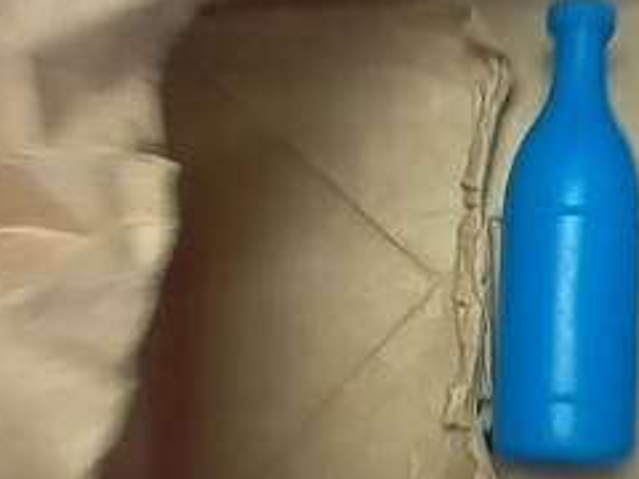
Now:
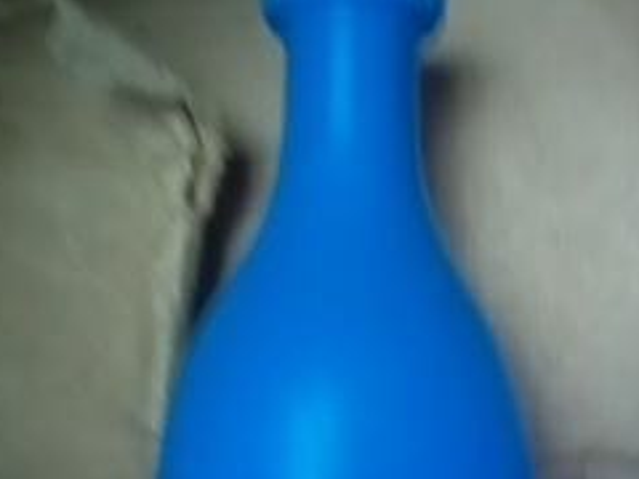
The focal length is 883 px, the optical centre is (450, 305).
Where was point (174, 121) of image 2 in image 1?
[493, 62]
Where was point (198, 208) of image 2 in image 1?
[499, 99]
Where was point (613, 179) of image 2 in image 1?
out of view
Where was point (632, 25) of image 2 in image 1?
out of view
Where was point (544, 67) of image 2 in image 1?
out of view
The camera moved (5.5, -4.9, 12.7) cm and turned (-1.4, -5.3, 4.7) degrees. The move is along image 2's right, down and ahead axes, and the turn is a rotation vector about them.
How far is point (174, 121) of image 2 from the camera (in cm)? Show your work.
Same point in image 1: (493, 62)
Lens distortion: small
Corrected for the turn = (493, 62) rotated by (1.4, 5.3, -4.7) degrees = (555, 30)
Shift in x = 555 - 174 = 381 px
Pixels from centre = 555 - 450 = 105 px
Depth = (focal length * move right - pixels from centre * move ahead) / shift = (883 * 5.5 - 105 * 12.7) / 381 = (4856.5 - 1333.5) / 381 = 3523 / 381 = 9.2 cm
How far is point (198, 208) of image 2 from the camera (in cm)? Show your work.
Same point in image 1: (499, 99)
Lens distortion: small
Corrected for the turn = (499, 99) rotated by (1.4, 5.3, -4.7) degrees = (564, 67)
Shift in x = 564 - 198 = 366 px
Pixels from centre = 564 - 450 = 114 px
Depth = (focal length * move right - pixels from centre * move ahead) / shift = (883 * 5.5 - 114 * 12.7) / 366 = (4856.5 - 1447.8) / 366 = 3408.7 / 366 = 9.3 cm
